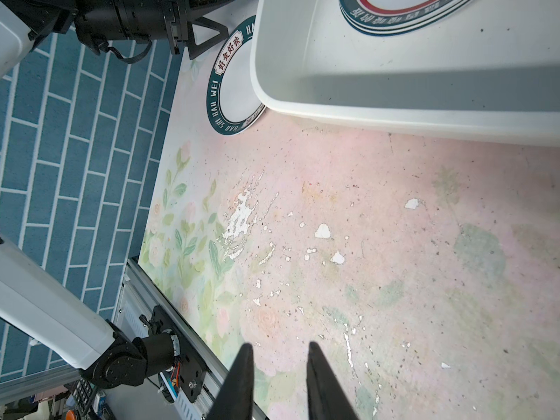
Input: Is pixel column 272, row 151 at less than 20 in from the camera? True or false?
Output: true
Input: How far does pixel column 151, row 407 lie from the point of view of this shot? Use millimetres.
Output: 481 mm
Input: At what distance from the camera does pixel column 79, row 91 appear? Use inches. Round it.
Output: 19 in
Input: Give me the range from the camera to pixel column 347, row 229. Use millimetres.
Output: 272 mm
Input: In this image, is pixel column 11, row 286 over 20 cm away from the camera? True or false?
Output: true
